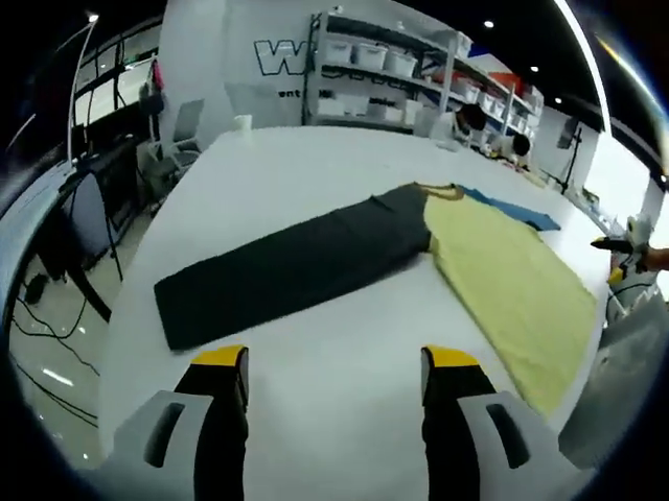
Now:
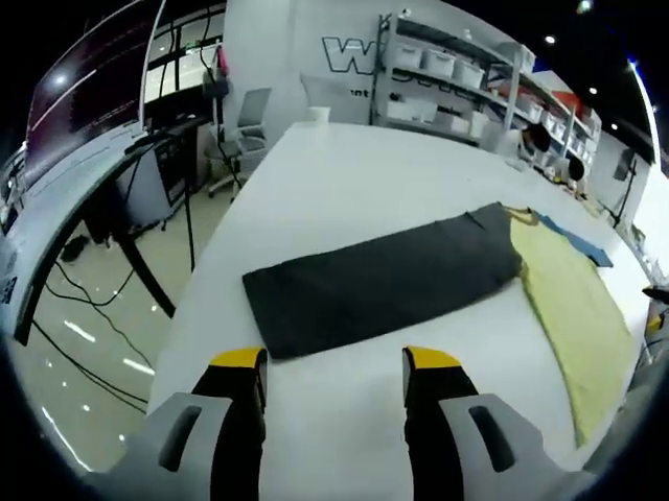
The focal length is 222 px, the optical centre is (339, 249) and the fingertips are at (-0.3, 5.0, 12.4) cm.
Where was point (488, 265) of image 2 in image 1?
[389, 245]
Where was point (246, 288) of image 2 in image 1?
[156, 296]
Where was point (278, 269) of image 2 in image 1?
[182, 274]
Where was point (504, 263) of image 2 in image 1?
[409, 241]
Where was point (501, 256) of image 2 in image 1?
[407, 234]
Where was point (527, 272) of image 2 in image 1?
[438, 247]
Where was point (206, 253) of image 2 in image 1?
[129, 269]
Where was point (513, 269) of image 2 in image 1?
[421, 246]
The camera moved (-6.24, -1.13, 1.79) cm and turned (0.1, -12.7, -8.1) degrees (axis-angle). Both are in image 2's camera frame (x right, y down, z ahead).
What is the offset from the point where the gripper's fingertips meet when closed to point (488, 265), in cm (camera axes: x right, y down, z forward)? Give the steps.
Match in image 1: (389, 245)
Lens distortion: too large to triangulate
Estimated depth ≈ 21.9 cm
Right of the camera ≈ 17.7 cm
Down from the camera ≈ 1.9 cm
From the fingertips = (right, down, depth) − fingertips = (17.7, 1.9, 21.9) − (-0.3, 5.0, 12.4) = (18.0, -3.1, 9.5) cm
Would closing now pinch that exact spot? no
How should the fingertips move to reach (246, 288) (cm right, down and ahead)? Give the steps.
Match in image 1: (156, 296)
Lens distortion: too large to triangulate
Estimated depth ≈ 18.3 cm
Right of the camera ≈ -8.2 cm
Down from the camera ≈ 3.4 cm
From the fingertips = (right, down, depth) − fingertips = (-8.2, 3.4, 18.3) − (-0.3, 5.0, 12.4) = (-7.9, -1.6, 5.9) cm
Would closing now pinch that exact spot? no
